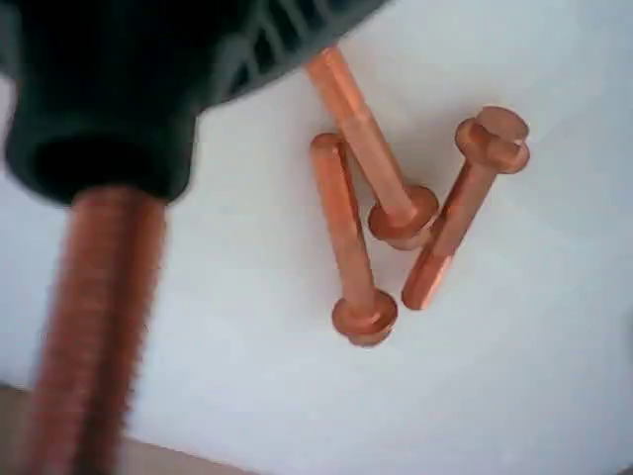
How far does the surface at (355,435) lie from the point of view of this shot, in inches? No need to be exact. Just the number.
8
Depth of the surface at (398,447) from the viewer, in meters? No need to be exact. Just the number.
0.20
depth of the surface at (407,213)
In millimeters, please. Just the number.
89
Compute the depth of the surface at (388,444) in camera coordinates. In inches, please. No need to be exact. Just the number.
8
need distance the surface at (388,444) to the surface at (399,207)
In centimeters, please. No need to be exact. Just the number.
15
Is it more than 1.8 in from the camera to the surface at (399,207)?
yep
